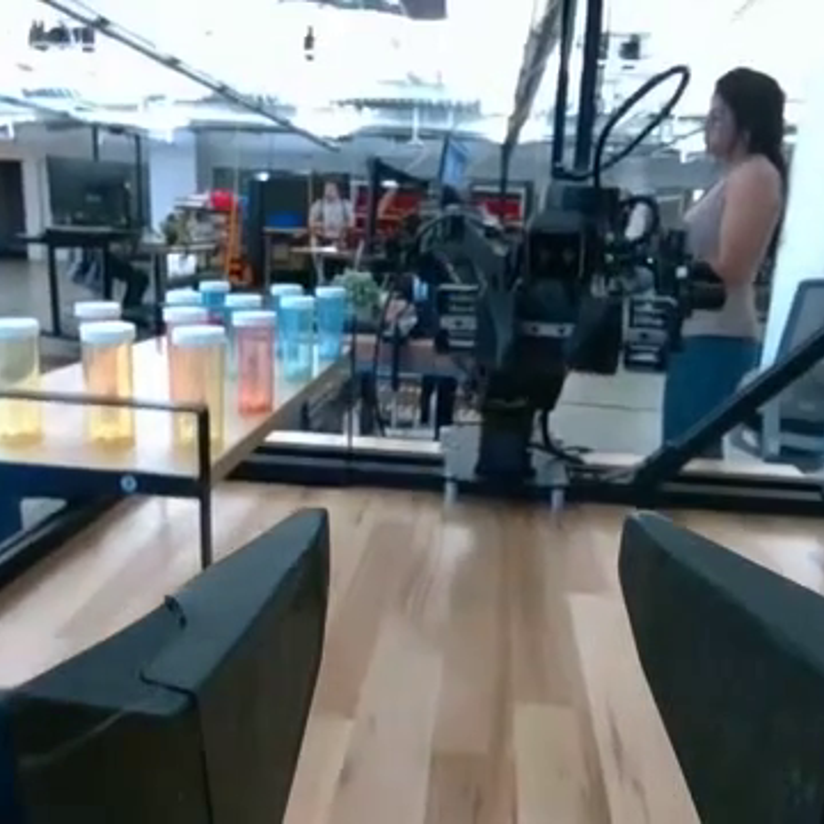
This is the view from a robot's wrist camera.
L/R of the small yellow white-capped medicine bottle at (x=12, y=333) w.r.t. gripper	left
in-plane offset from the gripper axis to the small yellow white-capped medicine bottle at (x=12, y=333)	left 21.6 centimetres; down 3.1 centimetres
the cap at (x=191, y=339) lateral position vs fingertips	left 13.1 centimetres
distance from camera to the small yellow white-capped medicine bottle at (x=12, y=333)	37.0 centimetres
